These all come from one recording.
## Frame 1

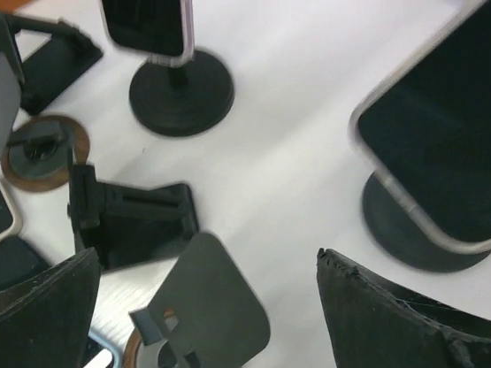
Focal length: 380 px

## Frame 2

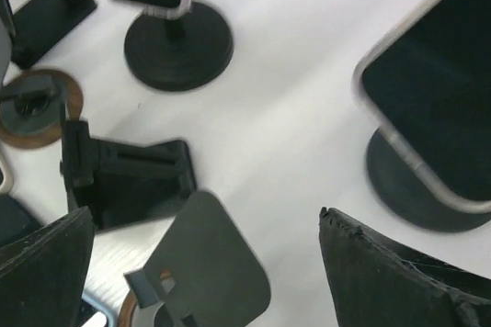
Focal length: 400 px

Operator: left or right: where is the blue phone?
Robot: left
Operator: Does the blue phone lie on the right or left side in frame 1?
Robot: left
